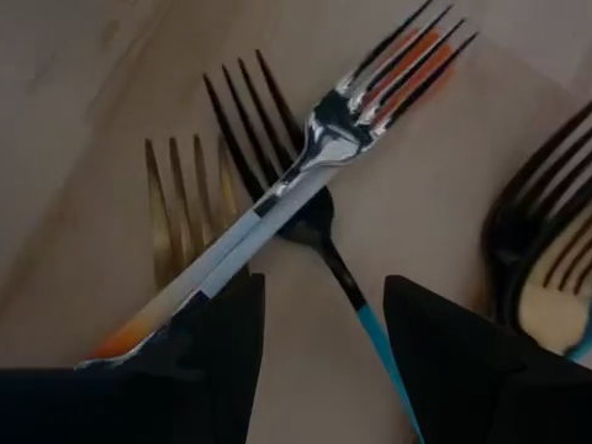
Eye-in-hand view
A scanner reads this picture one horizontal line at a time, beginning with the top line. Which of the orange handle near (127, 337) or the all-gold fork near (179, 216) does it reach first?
the all-gold fork
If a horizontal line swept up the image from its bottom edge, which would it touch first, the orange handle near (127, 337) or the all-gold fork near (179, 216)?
the orange handle
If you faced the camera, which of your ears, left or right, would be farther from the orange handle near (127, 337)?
left
